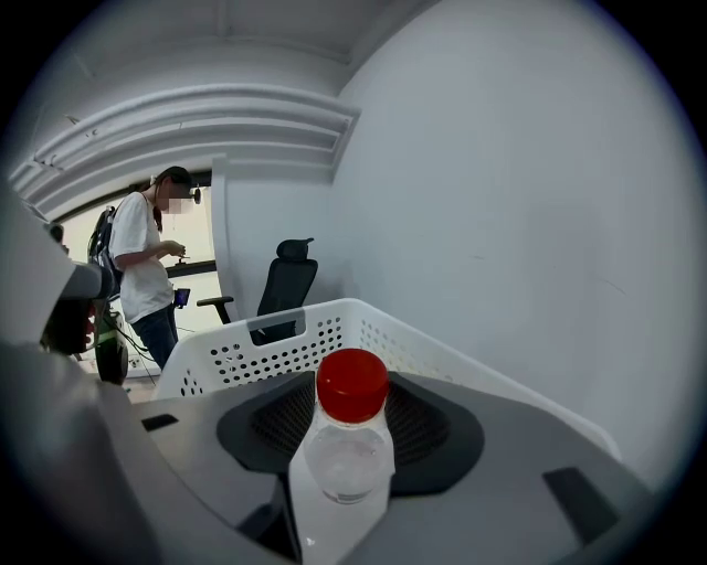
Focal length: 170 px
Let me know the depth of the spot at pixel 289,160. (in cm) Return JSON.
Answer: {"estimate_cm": 119.8}
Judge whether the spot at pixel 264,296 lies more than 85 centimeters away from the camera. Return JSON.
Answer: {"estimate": true}
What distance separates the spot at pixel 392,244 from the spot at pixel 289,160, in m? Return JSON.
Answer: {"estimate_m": 1.197}
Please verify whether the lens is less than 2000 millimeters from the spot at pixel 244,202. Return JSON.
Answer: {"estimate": true}
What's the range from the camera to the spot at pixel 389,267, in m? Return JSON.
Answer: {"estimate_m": 0.939}
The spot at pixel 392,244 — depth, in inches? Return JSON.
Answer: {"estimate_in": 34.9}
